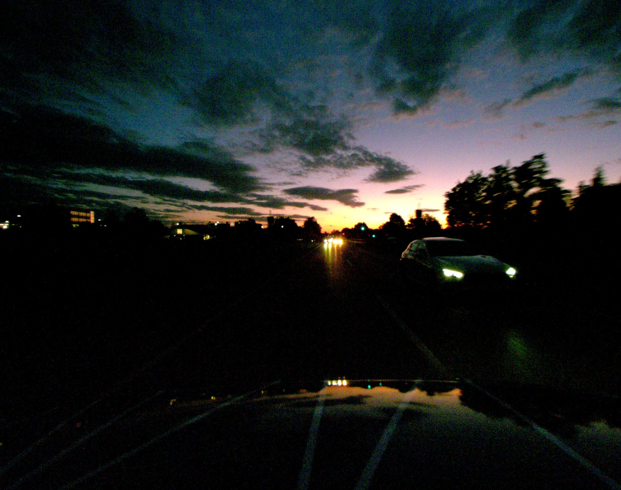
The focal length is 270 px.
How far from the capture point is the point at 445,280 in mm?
7305

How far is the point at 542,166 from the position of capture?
27993mm

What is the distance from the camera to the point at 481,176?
121ft

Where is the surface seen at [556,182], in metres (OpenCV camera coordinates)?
(27.72, -6.95, 28.98)

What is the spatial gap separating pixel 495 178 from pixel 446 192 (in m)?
10.1

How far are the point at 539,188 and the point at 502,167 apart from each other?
523 centimetres

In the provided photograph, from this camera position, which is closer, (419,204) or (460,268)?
(460,268)

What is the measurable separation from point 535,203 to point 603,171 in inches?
264

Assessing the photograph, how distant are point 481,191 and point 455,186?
426 centimetres

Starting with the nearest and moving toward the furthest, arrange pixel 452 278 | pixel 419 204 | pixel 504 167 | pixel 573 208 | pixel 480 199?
1. pixel 452 278
2. pixel 419 204
3. pixel 573 208
4. pixel 504 167
5. pixel 480 199

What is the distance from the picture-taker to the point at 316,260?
1977 centimetres

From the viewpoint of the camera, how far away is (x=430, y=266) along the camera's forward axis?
763 centimetres

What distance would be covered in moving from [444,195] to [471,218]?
5942 millimetres

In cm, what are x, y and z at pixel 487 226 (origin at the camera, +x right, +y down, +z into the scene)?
(2528, -262, 3743)

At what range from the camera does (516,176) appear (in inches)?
1101

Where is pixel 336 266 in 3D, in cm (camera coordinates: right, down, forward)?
(155, 126, 1551)

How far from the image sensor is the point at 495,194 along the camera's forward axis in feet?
104

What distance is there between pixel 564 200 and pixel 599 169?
32.7ft

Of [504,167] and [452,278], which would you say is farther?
[504,167]

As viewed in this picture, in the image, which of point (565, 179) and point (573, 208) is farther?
point (565, 179)

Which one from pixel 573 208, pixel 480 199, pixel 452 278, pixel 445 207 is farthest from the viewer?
pixel 445 207

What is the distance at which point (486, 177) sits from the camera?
3622cm

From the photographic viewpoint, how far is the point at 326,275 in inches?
479
